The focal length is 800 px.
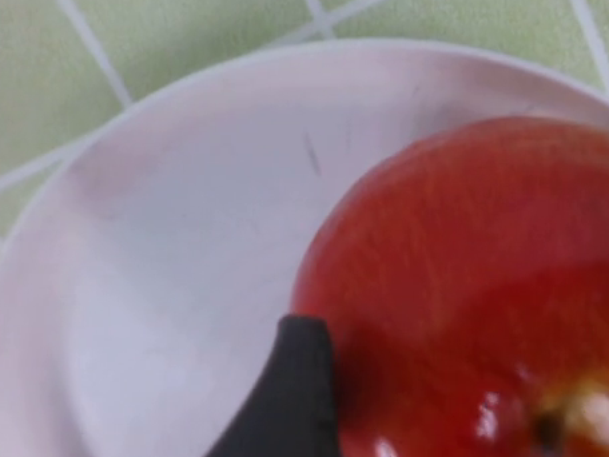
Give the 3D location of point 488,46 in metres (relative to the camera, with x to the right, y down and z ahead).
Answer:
(0.039, -0.039, 0.172)

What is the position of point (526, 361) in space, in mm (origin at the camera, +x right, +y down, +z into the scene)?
(27, 16, 101)

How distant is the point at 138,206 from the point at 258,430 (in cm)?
11.2

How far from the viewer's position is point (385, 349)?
0.105m

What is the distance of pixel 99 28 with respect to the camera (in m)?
0.180

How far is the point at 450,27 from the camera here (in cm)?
17.1

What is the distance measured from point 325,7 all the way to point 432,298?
0.294 feet

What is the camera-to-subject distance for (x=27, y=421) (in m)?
0.199

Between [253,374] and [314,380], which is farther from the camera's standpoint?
[253,374]

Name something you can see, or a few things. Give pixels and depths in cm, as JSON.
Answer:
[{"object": "white plate", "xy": [167, 253], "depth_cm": 19.1}]

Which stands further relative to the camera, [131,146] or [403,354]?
[131,146]

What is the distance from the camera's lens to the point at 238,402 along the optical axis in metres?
0.204

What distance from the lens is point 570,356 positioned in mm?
101

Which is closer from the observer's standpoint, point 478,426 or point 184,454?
point 478,426

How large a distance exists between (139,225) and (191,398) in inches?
1.90

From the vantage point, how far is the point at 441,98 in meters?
0.168

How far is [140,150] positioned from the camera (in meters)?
0.170
